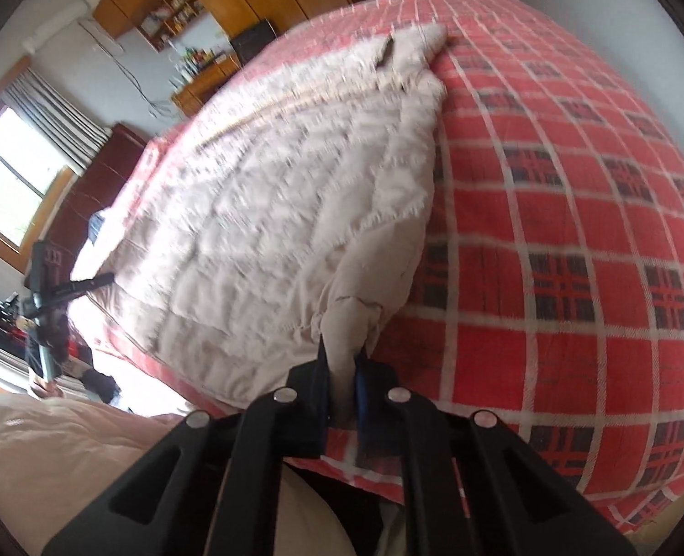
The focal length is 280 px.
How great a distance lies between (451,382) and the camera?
0.428 ft

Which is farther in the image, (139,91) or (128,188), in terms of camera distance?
(139,91)

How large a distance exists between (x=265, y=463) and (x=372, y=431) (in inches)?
1.19

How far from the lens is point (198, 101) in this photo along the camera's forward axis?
2.369 meters

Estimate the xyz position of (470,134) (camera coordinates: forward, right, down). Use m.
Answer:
(0.199, 0.110, -0.123)

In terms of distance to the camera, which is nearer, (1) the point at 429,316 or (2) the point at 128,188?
(1) the point at 429,316

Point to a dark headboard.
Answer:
(102,175)

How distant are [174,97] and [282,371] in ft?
11.647

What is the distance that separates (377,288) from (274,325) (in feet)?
0.263

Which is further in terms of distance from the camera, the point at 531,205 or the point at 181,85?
the point at 181,85

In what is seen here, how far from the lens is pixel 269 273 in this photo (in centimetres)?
19.6

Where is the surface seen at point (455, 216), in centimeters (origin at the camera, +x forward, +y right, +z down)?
(17.2, 7.5, -4.0)

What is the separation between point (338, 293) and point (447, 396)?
0.078 m

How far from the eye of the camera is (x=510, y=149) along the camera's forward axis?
17.7cm

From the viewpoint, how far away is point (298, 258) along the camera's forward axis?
0.190 metres

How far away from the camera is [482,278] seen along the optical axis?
14.8 cm

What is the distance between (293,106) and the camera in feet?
1.051

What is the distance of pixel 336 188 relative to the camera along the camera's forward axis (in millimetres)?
206

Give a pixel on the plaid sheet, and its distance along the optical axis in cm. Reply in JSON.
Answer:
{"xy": [568, 247], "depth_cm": 13.0}

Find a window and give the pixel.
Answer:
[11, 179]
